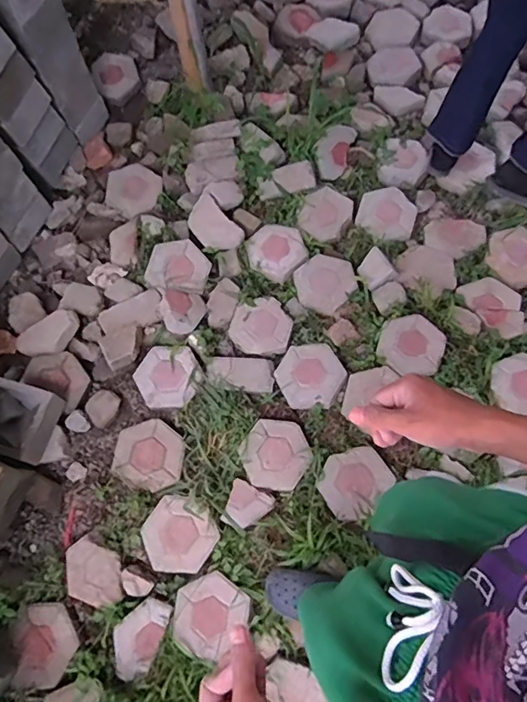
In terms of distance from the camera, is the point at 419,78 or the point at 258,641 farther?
the point at 419,78

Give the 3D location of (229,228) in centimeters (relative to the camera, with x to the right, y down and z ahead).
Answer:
(-11.6, -42.2, 174.4)

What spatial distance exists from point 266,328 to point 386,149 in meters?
0.839

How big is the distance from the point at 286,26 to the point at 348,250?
3.622ft

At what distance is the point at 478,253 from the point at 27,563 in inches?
66.30

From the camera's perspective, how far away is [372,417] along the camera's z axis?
1.652 ft

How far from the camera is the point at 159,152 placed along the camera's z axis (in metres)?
1.868

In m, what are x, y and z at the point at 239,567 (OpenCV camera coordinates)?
(-0.066, 0.593, 1.384)

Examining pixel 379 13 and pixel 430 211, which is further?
pixel 379 13

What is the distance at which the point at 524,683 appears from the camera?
30.4cm

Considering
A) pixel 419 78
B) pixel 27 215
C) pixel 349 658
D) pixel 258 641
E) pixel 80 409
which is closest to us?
pixel 349 658

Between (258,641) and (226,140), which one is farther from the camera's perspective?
(226,140)

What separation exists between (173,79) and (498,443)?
6.470ft

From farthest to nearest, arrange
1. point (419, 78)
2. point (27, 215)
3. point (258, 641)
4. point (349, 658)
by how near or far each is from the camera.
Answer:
point (419, 78) → point (27, 215) → point (258, 641) → point (349, 658)

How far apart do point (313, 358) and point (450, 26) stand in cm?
151.6

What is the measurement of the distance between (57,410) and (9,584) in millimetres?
476

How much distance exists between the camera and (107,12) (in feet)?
6.958

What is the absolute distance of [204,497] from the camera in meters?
1.439

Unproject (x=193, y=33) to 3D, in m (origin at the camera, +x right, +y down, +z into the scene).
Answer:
(-0.241, -1.087, 1.732)

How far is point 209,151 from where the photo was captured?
1.829m

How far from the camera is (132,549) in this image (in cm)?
141.1

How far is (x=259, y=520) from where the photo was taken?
4.698 feet

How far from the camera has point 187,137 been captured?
1804 millimetres
